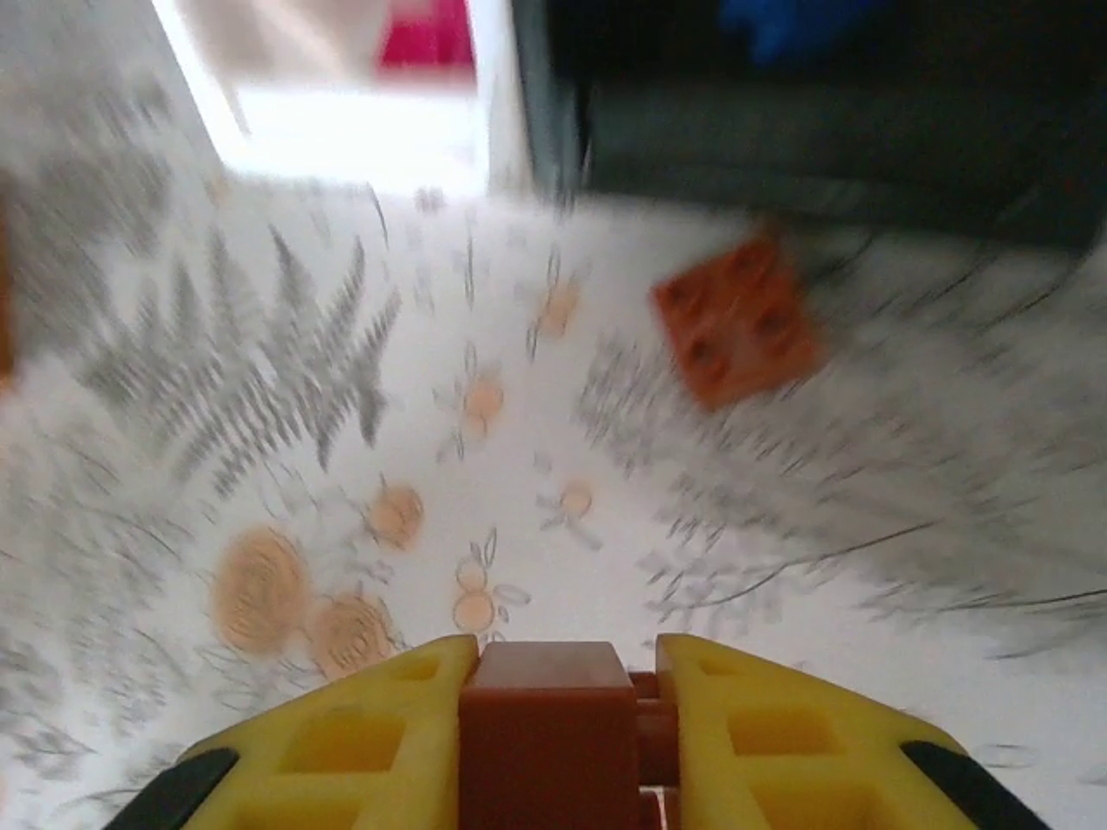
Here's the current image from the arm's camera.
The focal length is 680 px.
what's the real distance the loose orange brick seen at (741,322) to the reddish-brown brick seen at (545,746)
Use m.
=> 0.111 m
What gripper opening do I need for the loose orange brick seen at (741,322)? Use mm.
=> 32 mm
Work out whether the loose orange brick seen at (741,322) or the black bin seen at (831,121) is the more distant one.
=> The loose orange brick
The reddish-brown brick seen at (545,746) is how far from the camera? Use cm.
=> 6.9 cm
